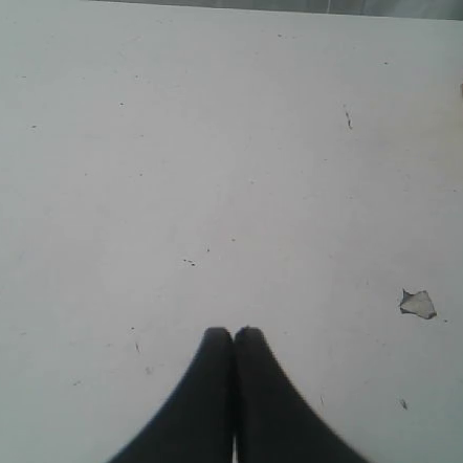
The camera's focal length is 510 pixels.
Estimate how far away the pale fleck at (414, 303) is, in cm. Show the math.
Physical size ≈ 1.9 cm
Endpoints: (399, 303), (433, 305)
Size in the image = √((433 − 399)² + (305 − 303)²) = 34 px
Depth = focal length × physical size / size in the image = 510 × 1.9 / 34 = 28.5 cm
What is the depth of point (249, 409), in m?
0.083
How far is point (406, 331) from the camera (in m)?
0.287
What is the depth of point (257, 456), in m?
0.070
